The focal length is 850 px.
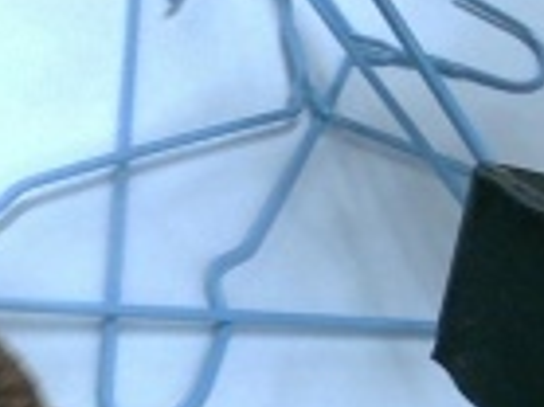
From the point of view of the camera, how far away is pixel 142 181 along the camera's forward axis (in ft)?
1.05

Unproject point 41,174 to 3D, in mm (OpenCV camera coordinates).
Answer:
(-84, -11, 304)

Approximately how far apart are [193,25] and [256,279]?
132mm

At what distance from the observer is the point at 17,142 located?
12.24 inches

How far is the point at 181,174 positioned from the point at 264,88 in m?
0.07

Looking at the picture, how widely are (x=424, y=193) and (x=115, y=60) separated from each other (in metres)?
0.14

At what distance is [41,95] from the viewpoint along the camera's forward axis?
1.079 ft

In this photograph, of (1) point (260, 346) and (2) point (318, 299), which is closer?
(1) point (260, 346)

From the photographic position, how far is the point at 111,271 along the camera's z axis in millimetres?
288

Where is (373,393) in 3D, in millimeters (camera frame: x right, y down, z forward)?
(33, 64, 298)

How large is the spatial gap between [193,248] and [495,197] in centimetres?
21.8

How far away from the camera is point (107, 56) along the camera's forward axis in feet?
1.17

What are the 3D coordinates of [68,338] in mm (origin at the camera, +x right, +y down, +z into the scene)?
(-65, 44, 268)

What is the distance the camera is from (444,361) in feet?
0.35

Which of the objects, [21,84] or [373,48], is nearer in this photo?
[21,84]

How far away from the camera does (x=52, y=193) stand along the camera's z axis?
30.2 centimetres

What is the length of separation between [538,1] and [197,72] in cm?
20.0

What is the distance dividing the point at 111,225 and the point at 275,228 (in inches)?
2.50

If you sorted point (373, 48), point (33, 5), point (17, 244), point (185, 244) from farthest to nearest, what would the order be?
point (373, 48), point (33, 5), point (185, 244), point (17, 244)

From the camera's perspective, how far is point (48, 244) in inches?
11.31

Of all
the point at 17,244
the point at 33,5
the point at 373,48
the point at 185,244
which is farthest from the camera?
the point at 373,48

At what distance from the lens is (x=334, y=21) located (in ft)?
1.37

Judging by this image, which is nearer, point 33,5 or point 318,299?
point 318,299
